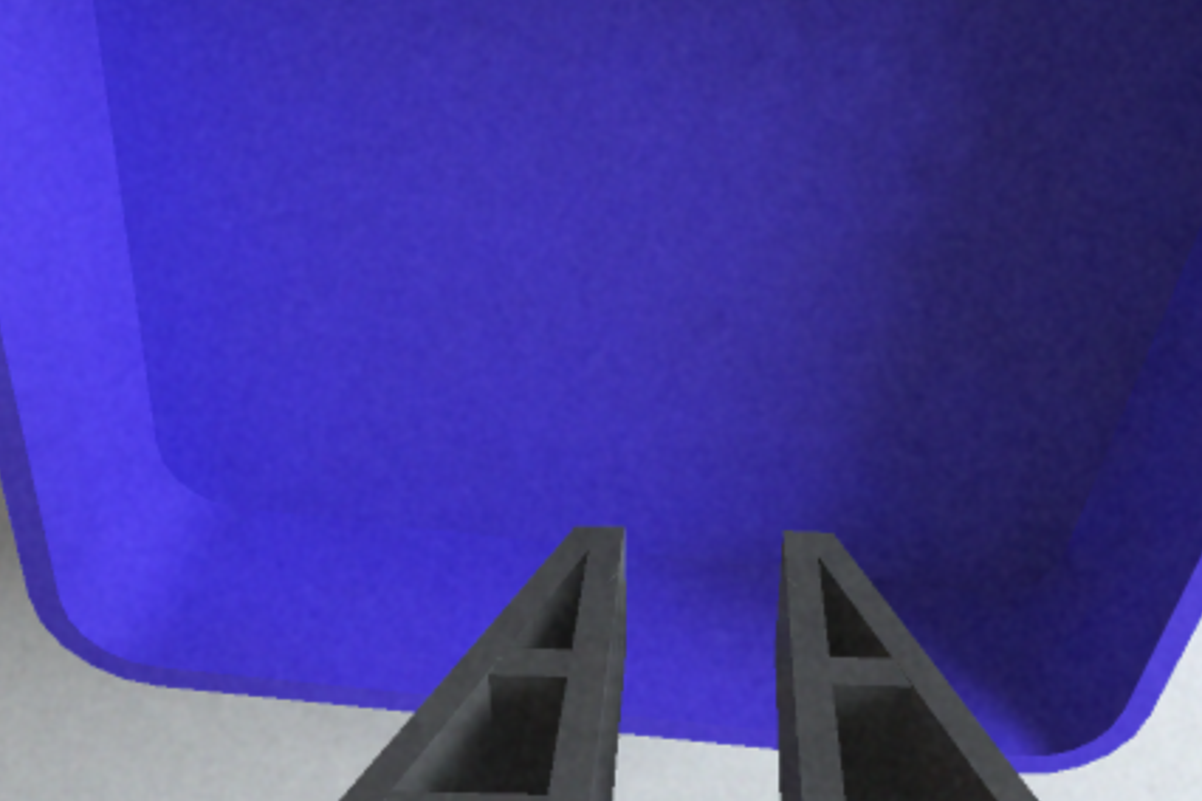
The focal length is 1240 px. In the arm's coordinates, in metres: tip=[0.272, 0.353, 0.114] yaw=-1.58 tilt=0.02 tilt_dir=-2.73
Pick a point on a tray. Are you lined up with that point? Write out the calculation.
Tray: at (672, 269)
Where the gripper would land: (706, 258)
Offset right in the picture ≈ -0.005 m
Offset up in the picture ≈ -0.002 m
Picture right, in the arm's axes = (cos(yaw), sin(yaw)) = (cos(-1.58), sin(-1.58)) = (-0.009, -1.000)
Picture up, in the arm's axes = (-sin(yaw), cos(yaw)) = (1.000, -0.009)
Move = offset right × picture right + offset up × picture up = -0.005 × (-0.009, -1.000) + (-0.002) × (1.000, -0.009) = (-0.002, 0.005) m
New position = tip + move = (0.272, 0.353) + (-0.002, 0.005) = (0.270, 0.358) m
Length of the move = √((-0.002)² + 0.005²) = 0.005 m
Lined up (within 0.02 m)? 0.005 < 0.02, so yes
